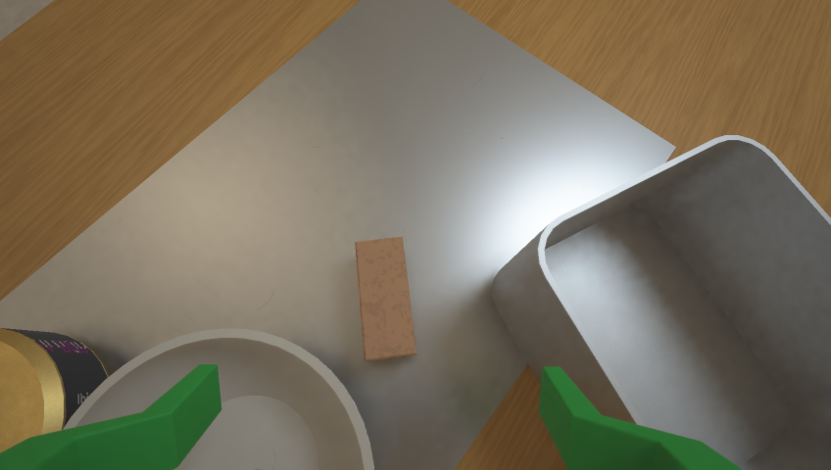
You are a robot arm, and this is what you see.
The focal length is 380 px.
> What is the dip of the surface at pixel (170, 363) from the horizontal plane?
69°
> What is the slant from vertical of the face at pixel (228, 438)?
90°
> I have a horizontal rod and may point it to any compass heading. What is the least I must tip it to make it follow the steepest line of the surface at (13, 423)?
0°
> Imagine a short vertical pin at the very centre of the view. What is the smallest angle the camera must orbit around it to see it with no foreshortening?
71°
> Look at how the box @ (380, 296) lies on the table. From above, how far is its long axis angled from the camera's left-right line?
83°
